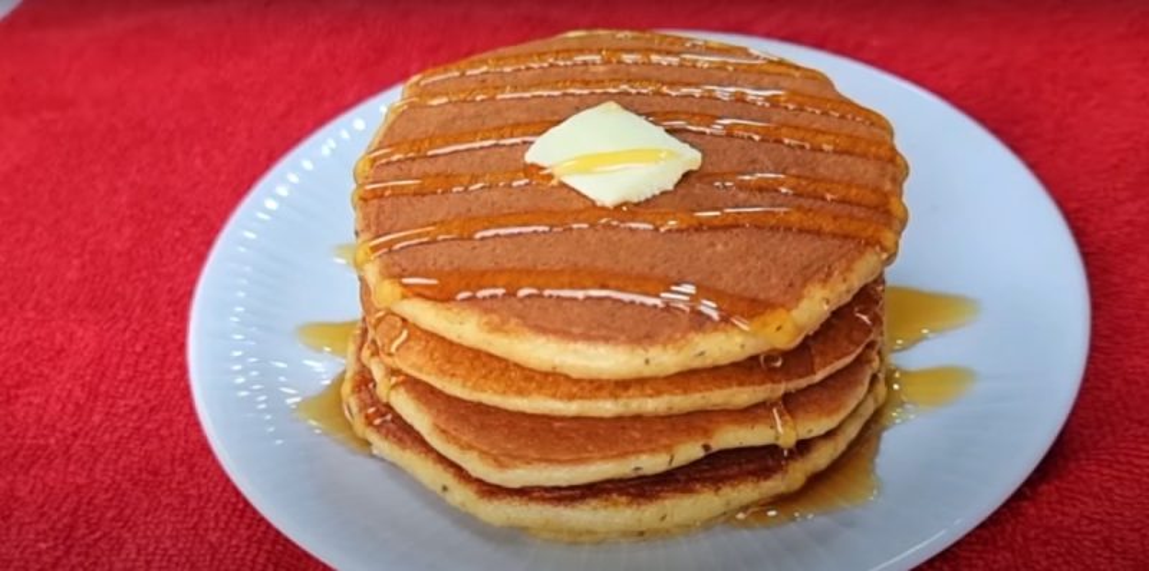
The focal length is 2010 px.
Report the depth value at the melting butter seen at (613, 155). about 45.6 centimetres
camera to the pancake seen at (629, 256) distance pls about 43.7 centimetres
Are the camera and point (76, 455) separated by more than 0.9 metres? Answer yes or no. no
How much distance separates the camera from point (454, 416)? about 44.2 centimetres
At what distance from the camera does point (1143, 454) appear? about 45.2 centimetres
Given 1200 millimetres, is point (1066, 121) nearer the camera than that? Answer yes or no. yes
